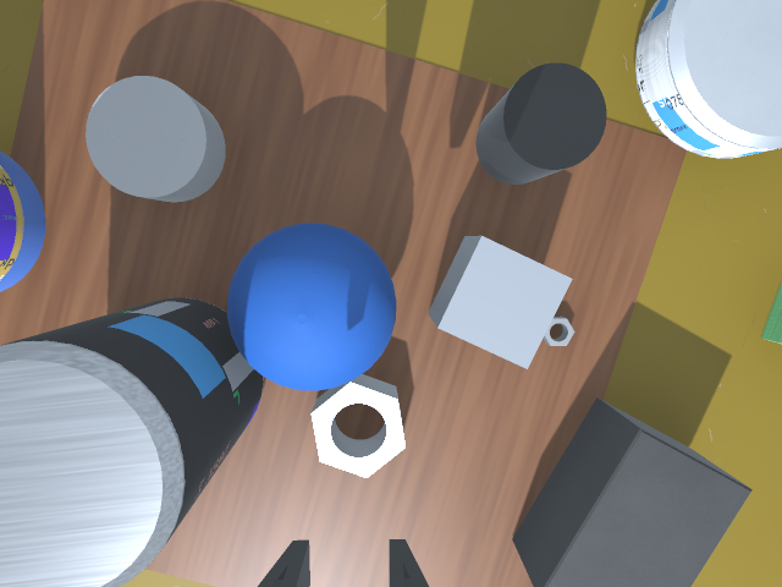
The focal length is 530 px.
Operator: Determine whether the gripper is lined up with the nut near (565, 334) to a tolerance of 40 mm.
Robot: No
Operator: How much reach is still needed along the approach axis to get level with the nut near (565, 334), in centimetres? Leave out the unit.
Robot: 11.2
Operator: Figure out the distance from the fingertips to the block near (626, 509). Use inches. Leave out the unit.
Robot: 5.2
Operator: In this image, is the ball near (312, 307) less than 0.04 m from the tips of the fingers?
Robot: No
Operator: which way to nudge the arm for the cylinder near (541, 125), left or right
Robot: right
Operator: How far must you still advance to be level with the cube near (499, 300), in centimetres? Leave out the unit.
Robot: 7.6
